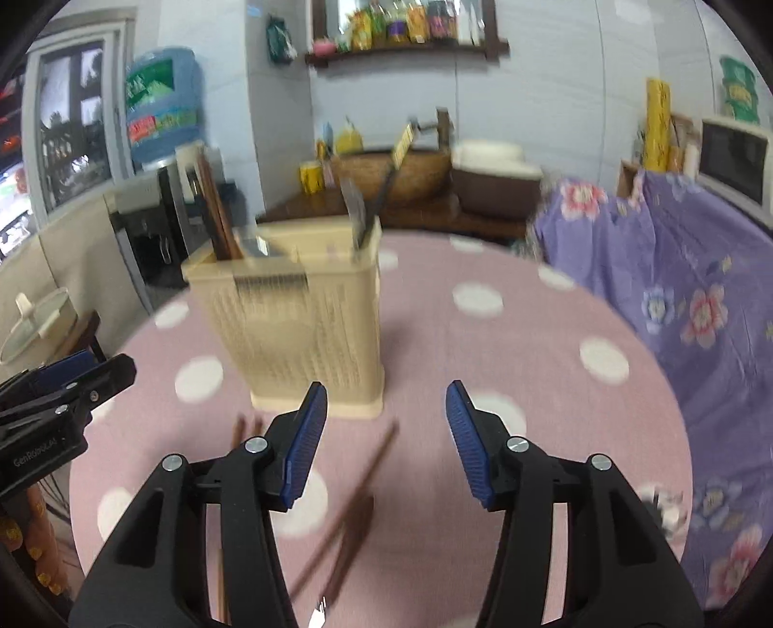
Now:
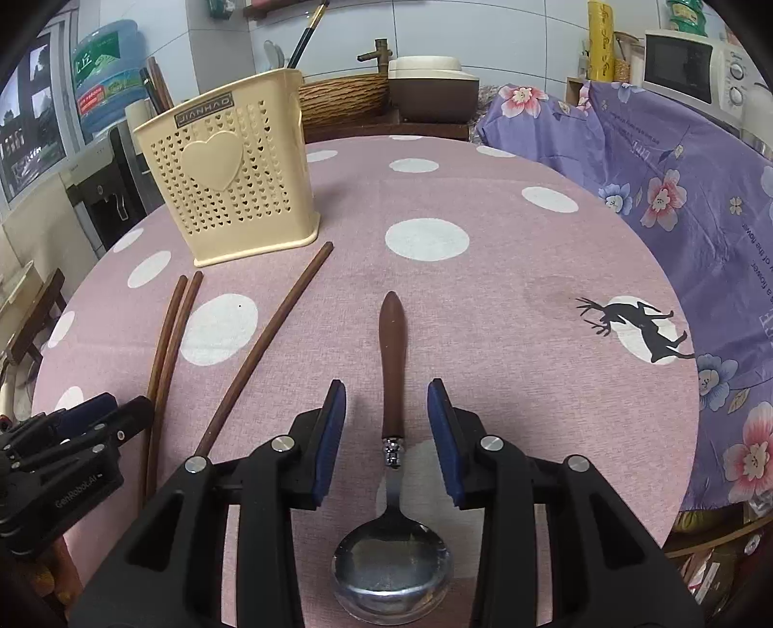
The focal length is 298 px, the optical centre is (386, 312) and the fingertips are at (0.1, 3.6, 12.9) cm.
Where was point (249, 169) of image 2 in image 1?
[320, 343]
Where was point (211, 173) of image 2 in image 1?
[278, 340]
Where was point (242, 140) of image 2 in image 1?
[315, 317]
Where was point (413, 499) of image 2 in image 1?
out of view
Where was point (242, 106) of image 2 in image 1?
[317, 287]
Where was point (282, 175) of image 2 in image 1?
[355, 353]
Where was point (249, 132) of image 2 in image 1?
[324, 312]
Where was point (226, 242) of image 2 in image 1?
[288, 393]
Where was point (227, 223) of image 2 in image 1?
[291, 380]
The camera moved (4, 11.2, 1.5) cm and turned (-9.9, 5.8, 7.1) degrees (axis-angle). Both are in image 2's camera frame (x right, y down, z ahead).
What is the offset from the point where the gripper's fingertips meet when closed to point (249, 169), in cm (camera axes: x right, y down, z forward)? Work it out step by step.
Match in image 1: (320, 343)
Lens distortion: too large to triangulate
Depth by eye ≈ 19.8 cm
Right of the camera ≈ -10.8 cm
Down from the camera ≈ -11.3 cm
From the fingertips = (right, down, depth) - fingertips = (-10.8, -11.3, 19.8) - (0.1, 3.6, 12.9) = (-10.9, -14.9, 6.9) cm
Between the fingers? no
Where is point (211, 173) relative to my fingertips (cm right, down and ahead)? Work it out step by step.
Match in image 1: (278, 340)
Lens distortion: too large to triangulate
Depth by eye ≈ 19.1 cm
Right of the camera ≈ -14.1 cm
Down from the camera ≈ -11.3 cm
From the fingertips = (right, down, depth) - fingertips = (-14.1, -11.3, 19.1) - (0.1, 3.6, 12.9) = (-14.2, -14.9, 6.2) cm
Between the fingers? no
